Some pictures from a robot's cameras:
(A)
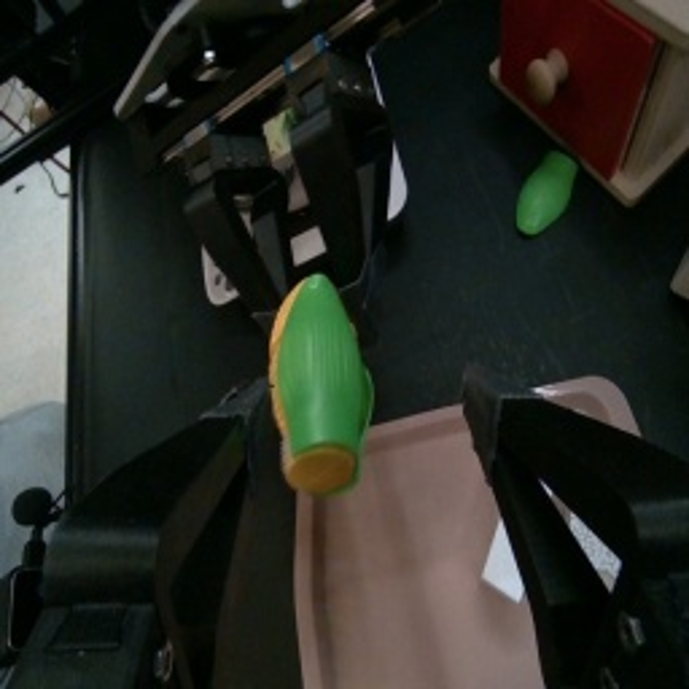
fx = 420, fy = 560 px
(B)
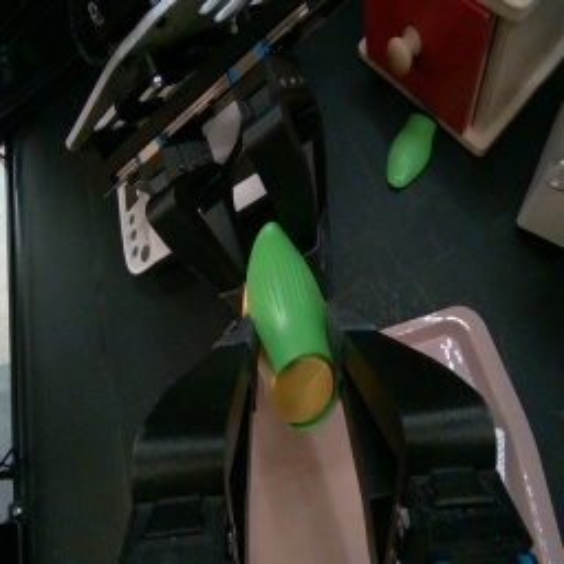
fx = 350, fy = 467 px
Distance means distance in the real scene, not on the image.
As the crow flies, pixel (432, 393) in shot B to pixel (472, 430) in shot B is 1.1 centimeters.
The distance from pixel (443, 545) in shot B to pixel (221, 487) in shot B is 4.5 centimeters.
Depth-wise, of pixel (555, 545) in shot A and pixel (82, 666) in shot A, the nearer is pixel (82, 666) in shot A.
